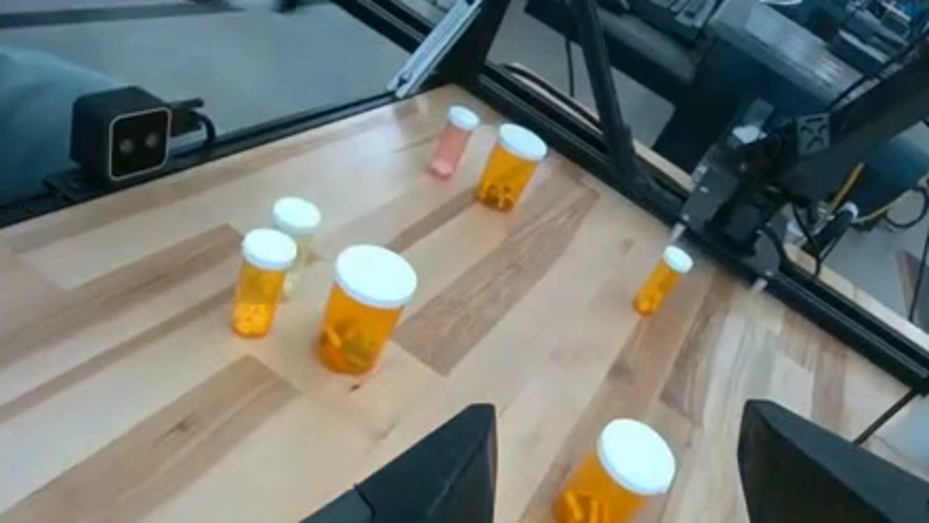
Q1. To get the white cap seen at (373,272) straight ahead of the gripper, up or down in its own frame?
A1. It's down in the gripper's frame.

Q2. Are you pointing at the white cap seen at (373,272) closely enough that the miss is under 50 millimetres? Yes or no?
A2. No.

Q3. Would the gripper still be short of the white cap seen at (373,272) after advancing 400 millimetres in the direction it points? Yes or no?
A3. No.

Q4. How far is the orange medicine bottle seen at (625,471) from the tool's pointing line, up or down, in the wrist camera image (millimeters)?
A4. That's 145 millimetres down, gripper frame.

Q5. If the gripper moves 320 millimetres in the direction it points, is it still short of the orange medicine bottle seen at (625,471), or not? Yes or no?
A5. No.

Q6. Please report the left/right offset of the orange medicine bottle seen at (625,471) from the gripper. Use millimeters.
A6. That's 24 millimetres right.

